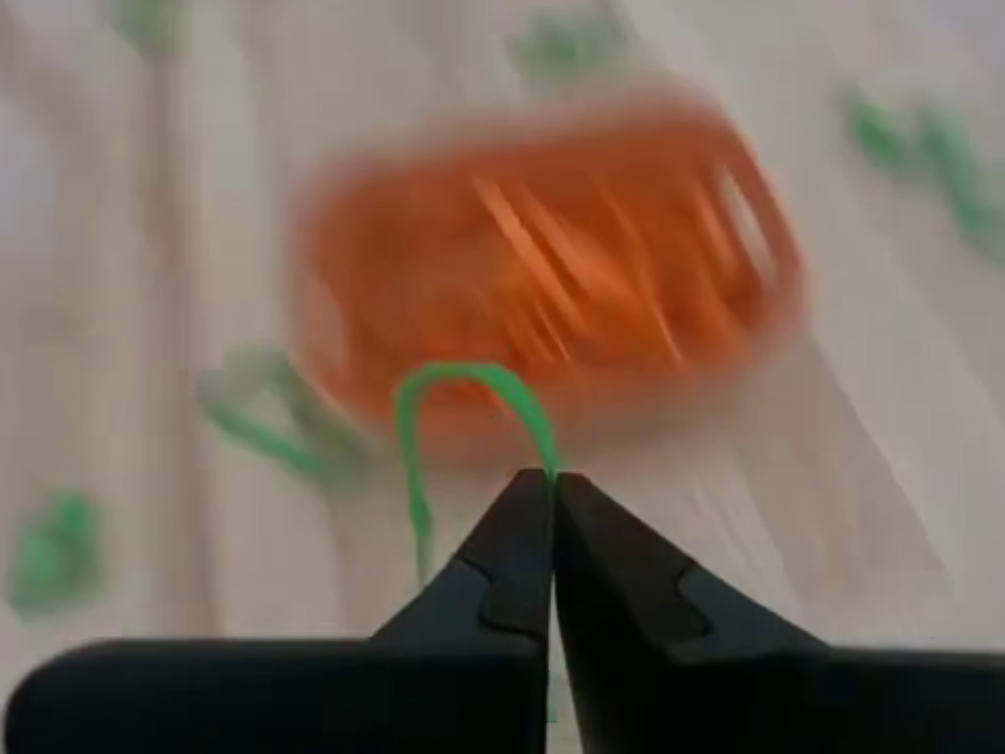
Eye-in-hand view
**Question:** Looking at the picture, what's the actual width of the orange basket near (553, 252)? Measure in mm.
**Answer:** 108 mm

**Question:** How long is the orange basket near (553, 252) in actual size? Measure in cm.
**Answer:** 16 cm

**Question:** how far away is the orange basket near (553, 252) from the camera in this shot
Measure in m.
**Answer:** 0.24 m

